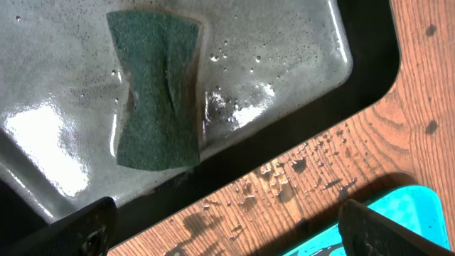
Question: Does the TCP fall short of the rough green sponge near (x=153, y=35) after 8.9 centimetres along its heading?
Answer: no

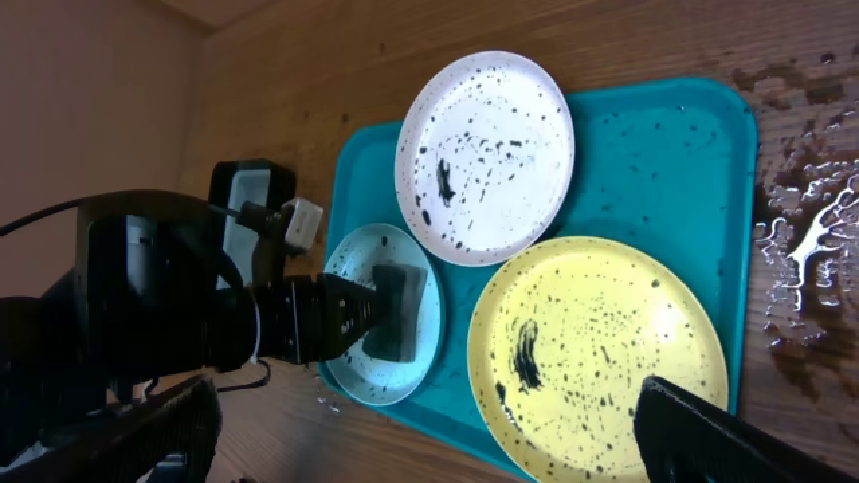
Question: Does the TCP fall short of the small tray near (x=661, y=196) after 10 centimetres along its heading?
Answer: yes

